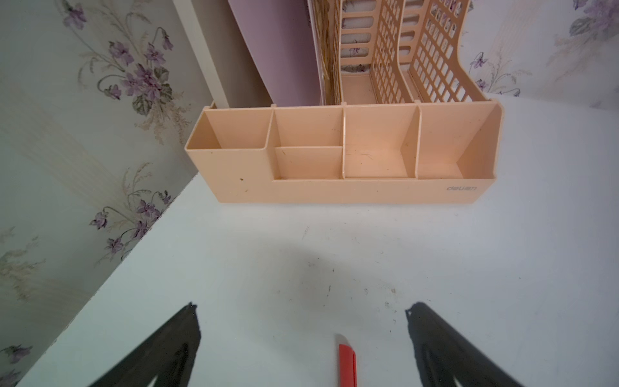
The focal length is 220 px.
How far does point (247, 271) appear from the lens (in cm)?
24.1

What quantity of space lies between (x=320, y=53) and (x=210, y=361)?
30.4 cm

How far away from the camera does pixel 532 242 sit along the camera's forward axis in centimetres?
23.7

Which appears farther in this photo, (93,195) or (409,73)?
(409,73)

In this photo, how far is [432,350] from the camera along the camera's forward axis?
79 millimetres

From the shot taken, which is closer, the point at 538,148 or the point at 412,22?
the point at 538,148

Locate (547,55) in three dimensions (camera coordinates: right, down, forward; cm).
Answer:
(40.6, -21.4, 36.4)

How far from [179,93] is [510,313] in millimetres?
476

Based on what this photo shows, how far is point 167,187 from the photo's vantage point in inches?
13.66

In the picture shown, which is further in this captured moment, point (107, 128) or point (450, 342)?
point (107, 128)

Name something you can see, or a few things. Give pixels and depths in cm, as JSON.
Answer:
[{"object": "red-capped pen", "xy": [347, 365], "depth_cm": 18.0}, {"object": "peach file organizer", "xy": [334, 160], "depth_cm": 25.9}]

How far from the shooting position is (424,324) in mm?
83

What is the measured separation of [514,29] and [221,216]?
0.54m

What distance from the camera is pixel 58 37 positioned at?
208 millimetres

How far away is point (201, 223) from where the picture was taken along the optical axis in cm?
28.0

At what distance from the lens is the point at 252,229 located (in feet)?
0.88

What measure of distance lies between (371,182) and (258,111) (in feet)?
0.49

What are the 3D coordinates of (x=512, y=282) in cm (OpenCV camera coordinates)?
(20.6, 8.5, 21.5)
